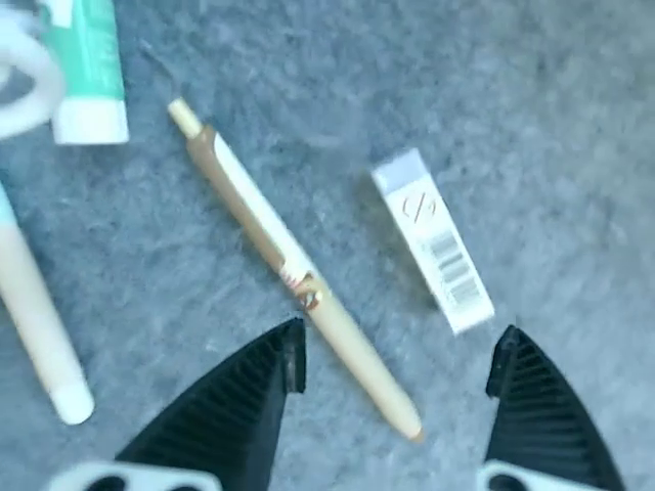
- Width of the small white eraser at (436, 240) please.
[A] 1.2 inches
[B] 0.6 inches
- [B]
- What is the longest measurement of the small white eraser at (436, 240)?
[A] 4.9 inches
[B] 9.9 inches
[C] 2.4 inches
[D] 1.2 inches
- [C]
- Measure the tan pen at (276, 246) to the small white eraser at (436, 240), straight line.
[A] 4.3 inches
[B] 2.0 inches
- [B]
